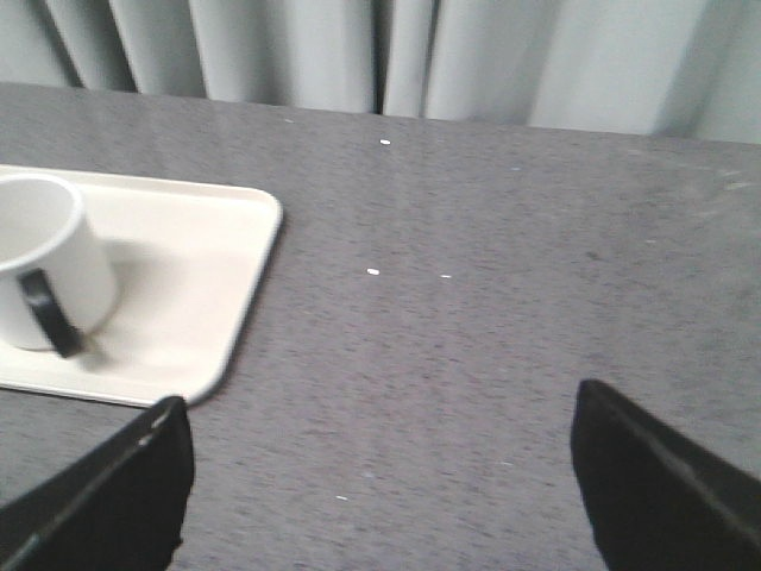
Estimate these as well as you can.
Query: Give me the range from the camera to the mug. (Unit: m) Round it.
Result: 0.38 m
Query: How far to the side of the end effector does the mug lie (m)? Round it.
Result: 0.21 m to the left
